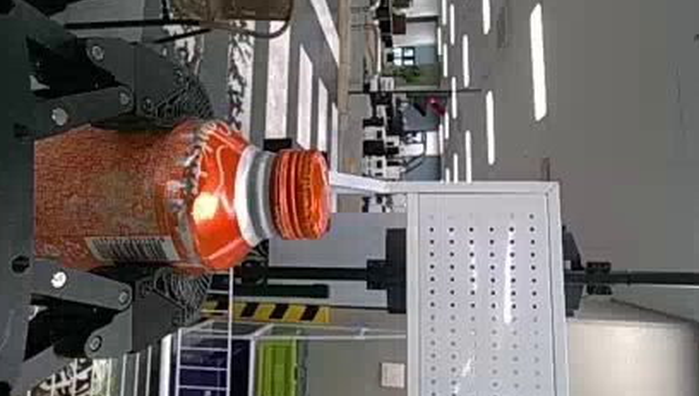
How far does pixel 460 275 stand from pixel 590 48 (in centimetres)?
333.2

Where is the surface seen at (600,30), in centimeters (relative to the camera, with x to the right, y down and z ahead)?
(191.9, -128.6, 283.2)

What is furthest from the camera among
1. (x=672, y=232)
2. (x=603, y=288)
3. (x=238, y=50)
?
(x=238, y=50)

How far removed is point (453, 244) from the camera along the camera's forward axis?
1.574 feet

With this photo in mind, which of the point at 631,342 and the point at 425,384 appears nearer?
the point at 425,384

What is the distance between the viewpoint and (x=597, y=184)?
282.6cm

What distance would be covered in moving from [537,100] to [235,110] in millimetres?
3172

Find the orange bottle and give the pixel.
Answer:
(213, 199)

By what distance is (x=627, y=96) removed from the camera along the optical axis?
2.46m

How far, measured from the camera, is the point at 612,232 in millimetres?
2585

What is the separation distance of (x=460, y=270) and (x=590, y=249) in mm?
2950

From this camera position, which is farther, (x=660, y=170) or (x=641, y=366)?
(x=660, y=170)

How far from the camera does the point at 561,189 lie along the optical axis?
343.0 centimetres

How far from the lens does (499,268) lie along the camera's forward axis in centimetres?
47.0

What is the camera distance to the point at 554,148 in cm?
361.4

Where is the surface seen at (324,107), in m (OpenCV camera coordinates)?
(-0.369, -1.345, 5.486)

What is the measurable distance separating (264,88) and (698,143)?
292.3 cm

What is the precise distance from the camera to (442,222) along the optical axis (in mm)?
484
